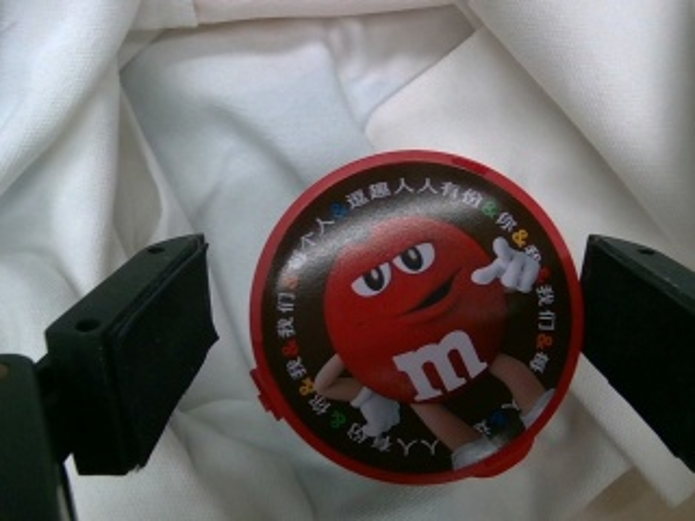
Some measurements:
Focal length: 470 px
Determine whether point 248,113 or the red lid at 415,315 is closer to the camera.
It's the red lid at 415,315.
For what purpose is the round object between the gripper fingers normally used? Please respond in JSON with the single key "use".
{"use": "holding candy"}
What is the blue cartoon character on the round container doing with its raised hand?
The cartoon character is red rather than blue, and it is pointing with its raised hand.
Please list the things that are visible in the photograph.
A round candy container, white fabric, and black gripper fingers.
